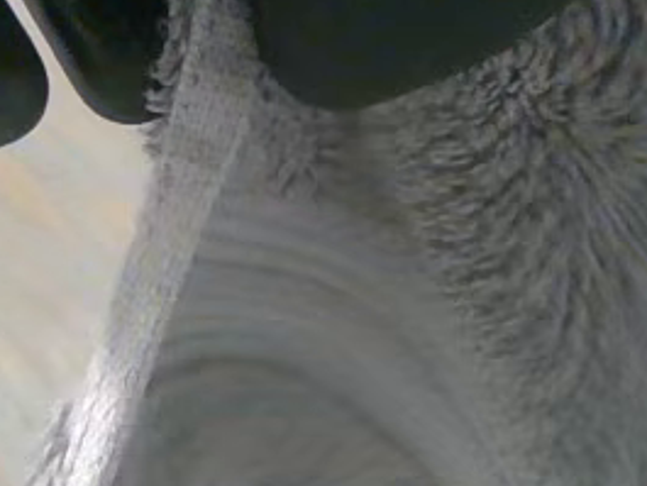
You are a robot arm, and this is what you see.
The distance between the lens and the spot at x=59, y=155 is 60.5 centimetres.
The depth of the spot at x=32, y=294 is 59.9 centimetres.
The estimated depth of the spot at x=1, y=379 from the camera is 59.6 centimetres.
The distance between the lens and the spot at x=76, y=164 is 60.4 centimetres.
